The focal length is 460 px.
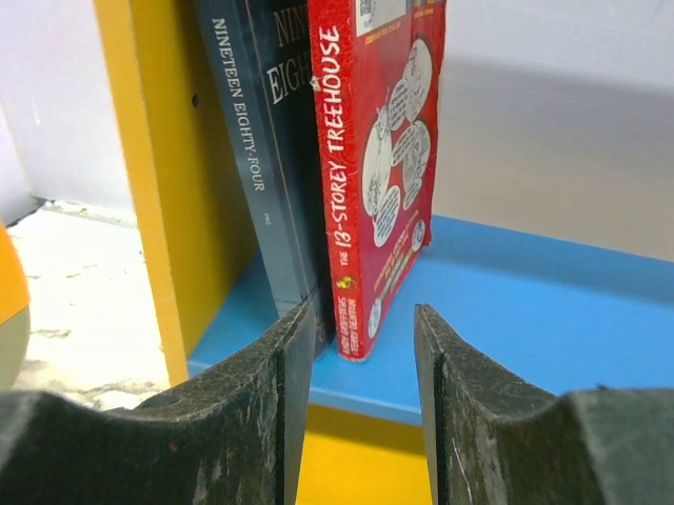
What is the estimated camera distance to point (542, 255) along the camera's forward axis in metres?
0.354

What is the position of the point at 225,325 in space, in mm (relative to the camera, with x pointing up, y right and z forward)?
(-42, -63, 267)

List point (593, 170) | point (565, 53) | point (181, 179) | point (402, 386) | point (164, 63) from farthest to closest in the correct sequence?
point (593, 170)
point (565, 53)
point (402, 386)
point (181, 179)
point (164, 63)

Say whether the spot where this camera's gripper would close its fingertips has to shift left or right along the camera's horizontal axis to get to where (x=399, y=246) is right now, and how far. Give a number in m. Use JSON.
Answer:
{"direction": "right", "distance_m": 0.031}

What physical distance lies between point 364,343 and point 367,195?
8.4 centimetres

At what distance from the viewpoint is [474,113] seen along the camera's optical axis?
0.430 meters

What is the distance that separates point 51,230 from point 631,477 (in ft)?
2.102

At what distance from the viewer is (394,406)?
23.3 cm

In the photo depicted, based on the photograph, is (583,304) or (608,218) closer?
(583,304)

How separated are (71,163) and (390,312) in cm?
49.4

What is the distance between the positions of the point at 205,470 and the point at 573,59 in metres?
0.439

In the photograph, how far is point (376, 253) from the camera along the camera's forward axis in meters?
0.238

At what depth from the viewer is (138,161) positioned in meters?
0.180

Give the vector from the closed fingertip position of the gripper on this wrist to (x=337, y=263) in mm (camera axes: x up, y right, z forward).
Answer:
(14, -8, 68)

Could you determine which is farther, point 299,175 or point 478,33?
point 478,33

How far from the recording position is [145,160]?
0.589 ft

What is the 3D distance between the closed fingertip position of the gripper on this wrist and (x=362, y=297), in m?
0.078

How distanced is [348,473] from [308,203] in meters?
0.223

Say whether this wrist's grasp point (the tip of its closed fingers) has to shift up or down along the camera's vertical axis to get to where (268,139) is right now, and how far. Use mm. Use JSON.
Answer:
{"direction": "up", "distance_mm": 64}

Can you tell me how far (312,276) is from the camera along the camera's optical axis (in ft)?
0.746

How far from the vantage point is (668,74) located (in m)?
0.367

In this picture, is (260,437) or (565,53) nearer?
(260,437)

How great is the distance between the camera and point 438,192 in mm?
484

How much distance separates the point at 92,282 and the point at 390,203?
0.382 m

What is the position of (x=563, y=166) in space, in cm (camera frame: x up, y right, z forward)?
(8.6, 22.7, 43.5)

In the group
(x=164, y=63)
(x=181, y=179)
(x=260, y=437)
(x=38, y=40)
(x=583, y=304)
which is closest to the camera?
(x=260, y=437)

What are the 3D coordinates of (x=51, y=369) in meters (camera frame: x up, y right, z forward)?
(-0.099, -0.240, 0.406)
